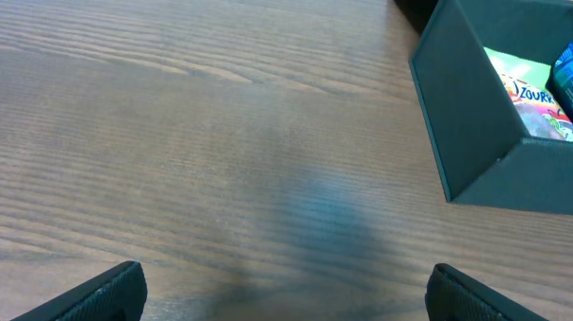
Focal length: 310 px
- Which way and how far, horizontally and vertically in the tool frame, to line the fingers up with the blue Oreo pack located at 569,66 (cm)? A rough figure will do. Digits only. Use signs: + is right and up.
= [28, 3]
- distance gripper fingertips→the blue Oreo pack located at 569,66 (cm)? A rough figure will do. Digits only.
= 38
